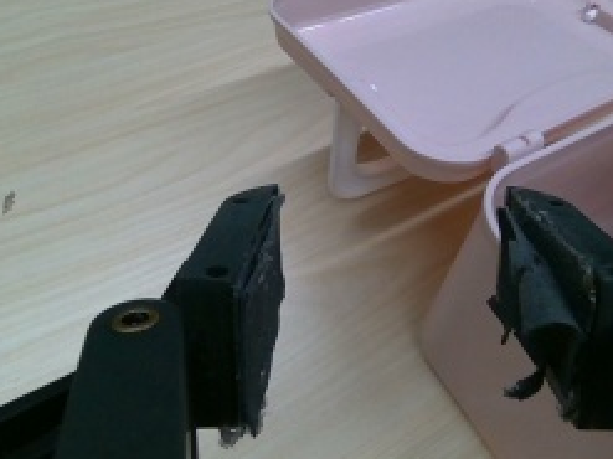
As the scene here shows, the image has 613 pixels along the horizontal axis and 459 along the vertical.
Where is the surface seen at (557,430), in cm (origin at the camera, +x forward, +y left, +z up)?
(20.2, -9.6, -7.7)

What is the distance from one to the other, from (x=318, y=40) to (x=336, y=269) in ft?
0.42

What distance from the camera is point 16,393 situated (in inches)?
10.60

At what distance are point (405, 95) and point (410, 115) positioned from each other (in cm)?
1.7

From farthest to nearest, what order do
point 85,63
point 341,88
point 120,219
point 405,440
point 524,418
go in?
point 85,63, point 120,219, point 405,440, point 341,88, point 524,418

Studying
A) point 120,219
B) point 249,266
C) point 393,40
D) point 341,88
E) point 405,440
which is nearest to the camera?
point 249,266

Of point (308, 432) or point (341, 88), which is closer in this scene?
point (341, 88)

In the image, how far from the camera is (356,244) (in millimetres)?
324

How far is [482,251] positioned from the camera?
7.65 inches

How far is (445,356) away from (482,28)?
0.625 feet

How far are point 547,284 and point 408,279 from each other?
23.1cm

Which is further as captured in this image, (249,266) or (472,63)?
(472,63)

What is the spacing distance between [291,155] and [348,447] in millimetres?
184

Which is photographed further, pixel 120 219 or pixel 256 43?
pixel 256 43

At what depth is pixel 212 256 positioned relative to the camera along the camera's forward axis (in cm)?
8.1

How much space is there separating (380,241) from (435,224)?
0.04 metres

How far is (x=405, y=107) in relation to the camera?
0.26m

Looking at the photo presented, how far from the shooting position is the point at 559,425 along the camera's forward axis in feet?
0.65

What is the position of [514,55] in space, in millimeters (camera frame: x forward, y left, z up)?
(289, -117, 97)

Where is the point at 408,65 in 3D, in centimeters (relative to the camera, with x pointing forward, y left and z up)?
(28.2, -5.5, 8.8)

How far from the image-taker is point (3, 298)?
0.967ft

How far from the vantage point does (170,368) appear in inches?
2.49

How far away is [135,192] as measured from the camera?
336 millimetres
